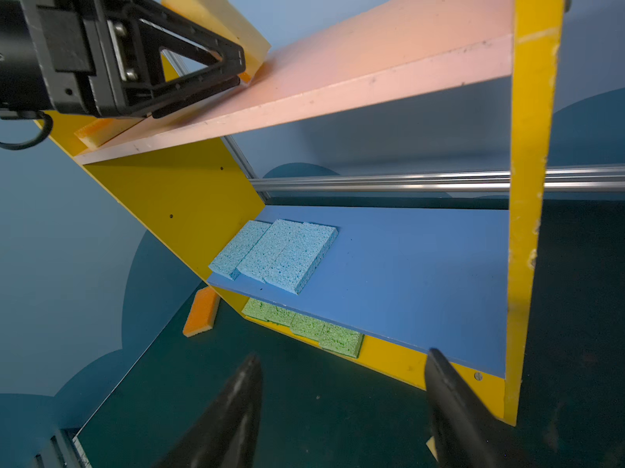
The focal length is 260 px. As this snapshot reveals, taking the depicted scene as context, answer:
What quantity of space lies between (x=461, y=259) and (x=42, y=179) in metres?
0.81

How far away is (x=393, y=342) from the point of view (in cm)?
30.3

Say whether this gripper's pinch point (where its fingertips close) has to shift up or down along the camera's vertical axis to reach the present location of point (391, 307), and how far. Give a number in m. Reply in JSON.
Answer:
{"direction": "down", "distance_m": 0.040}

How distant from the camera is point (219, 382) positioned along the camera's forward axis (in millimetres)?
556

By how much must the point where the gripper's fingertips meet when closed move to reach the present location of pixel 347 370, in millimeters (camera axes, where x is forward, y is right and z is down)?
(352, 51, 166)

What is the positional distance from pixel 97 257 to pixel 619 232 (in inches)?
41.09

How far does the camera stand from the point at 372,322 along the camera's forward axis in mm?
326

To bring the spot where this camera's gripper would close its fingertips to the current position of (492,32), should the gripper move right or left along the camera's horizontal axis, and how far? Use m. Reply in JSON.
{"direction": "right", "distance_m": 0.056}

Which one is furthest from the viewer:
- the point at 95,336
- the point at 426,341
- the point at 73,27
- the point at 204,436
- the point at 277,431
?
the point at 95,336

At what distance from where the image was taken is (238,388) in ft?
0.26

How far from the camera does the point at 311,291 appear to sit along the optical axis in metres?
0.40

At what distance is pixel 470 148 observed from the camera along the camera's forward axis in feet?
1.57

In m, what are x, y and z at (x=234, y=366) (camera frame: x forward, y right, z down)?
(0.565, -0.152, 0.246)

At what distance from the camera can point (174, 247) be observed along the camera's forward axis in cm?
48.7

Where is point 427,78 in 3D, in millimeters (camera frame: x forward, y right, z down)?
(99, 47, -59)

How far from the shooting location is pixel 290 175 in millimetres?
833

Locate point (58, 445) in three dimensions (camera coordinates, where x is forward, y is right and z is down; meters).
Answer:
(0.642, -0.524, 0.410)

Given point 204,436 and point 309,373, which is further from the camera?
point 309,373

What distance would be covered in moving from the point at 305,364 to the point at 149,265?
1.713 ft

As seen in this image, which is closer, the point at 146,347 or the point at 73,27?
the point at 73,27

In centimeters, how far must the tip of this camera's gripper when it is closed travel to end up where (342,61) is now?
13.9

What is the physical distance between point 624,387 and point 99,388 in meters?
0.99

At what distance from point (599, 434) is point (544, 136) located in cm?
37.9

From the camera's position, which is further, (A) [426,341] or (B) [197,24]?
(A) [426,341]

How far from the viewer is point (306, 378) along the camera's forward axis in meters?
0.47

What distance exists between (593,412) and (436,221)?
26.5 centimetres

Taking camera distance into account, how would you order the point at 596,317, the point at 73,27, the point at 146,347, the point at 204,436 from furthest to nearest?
the point at 146,347, the point at 596,317, the point at 73,27, the point at 204,436
